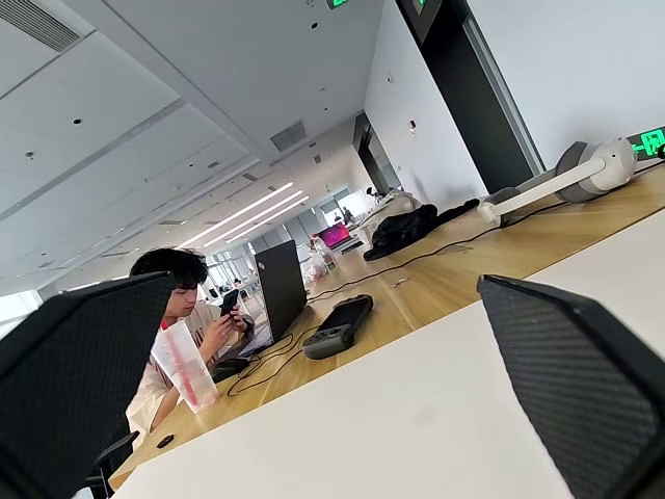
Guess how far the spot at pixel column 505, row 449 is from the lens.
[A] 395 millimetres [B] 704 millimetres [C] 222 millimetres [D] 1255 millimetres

[C] 222 millimetres

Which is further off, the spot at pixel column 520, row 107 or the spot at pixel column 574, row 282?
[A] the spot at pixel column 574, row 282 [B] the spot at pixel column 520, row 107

[B] the spot at pixel column 520, row 107

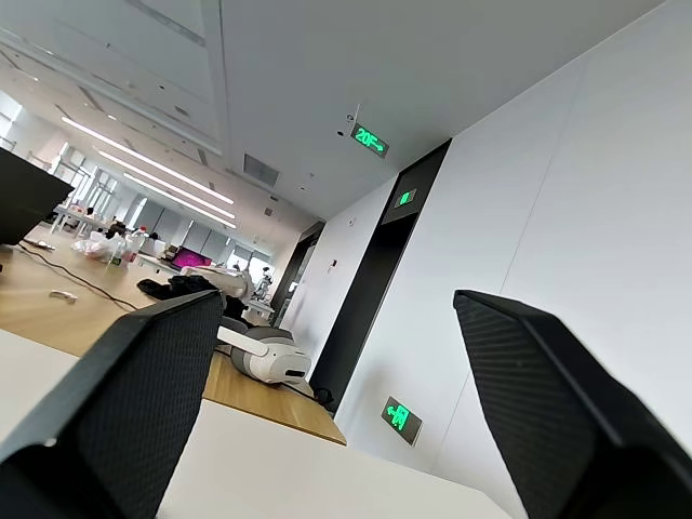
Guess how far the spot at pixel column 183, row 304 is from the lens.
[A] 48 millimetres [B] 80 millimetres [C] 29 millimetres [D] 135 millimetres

[B] 80 millimetres

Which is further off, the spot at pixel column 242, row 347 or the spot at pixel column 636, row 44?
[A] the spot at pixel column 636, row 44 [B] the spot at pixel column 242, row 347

[A] the spot at pixel column 636, row 44

